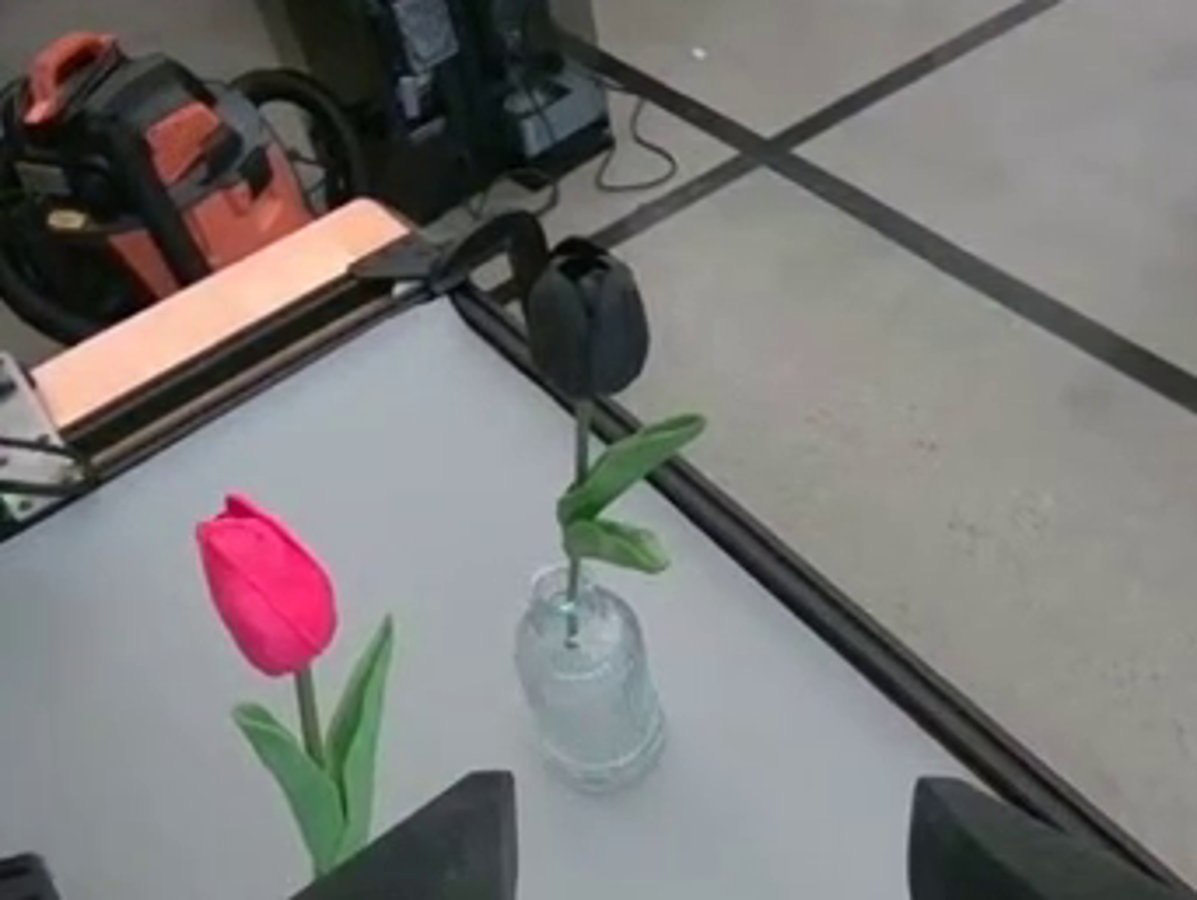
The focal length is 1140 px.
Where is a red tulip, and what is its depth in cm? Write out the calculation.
Location: (271, 590)
Edges: (210, 523), (317, 652)
Apparent size = √((317 − 210)² + (652 − 523)²) = 168 px
Real size ≈ 4.3 cm
Depth = focal length × real size ÷ apparent size = 1140 × 4.3 ÷ 168 = 29.2 cm
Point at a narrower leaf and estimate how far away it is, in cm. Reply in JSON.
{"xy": [621, 544], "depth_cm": 39.7}
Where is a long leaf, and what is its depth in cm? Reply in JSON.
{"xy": [355, 730], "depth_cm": 31.2}
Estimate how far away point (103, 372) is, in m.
0.829
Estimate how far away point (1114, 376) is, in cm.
187.2
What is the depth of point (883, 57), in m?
2.571
